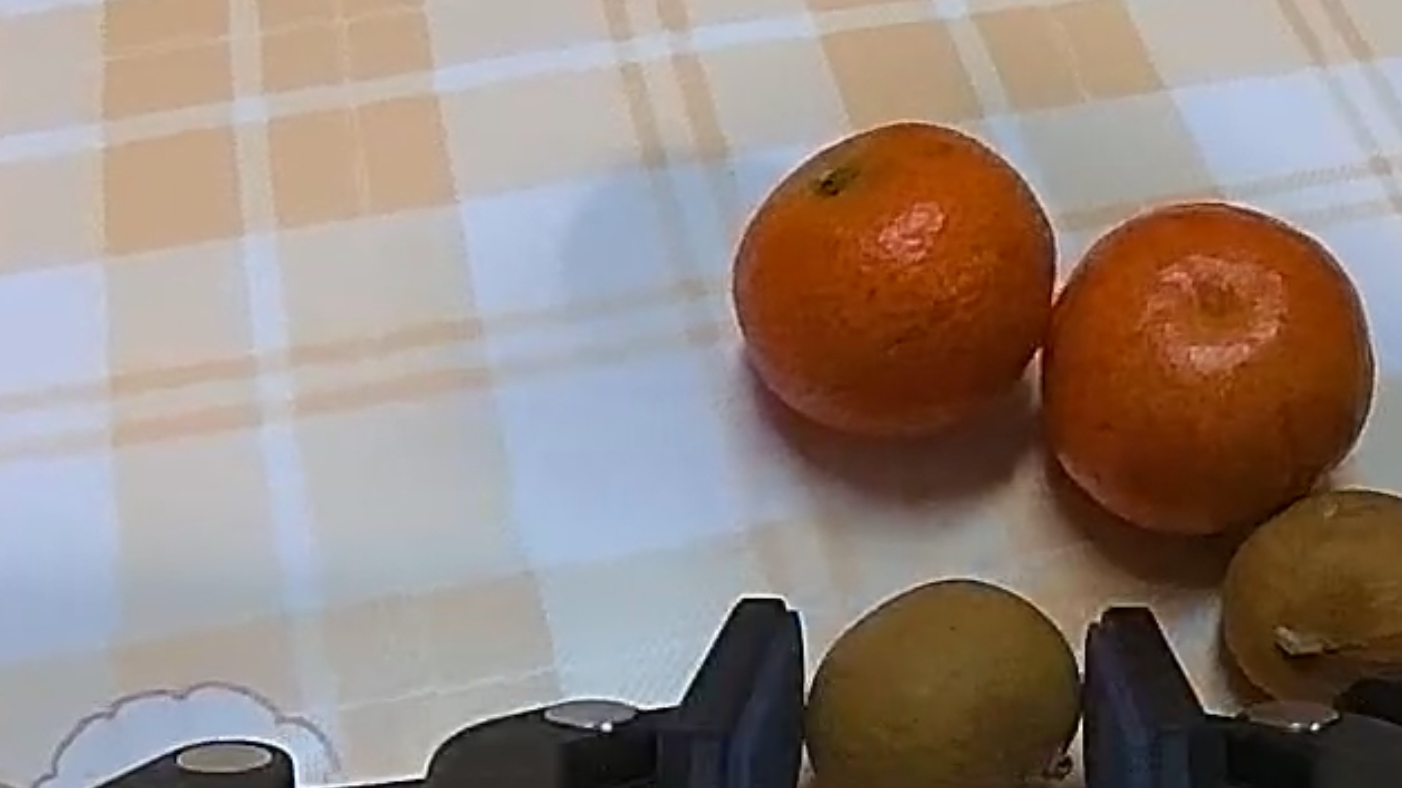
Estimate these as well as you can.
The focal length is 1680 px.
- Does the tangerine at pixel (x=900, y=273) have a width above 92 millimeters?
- nope
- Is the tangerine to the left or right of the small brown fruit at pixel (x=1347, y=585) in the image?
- left
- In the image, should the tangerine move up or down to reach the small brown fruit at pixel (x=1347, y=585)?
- down
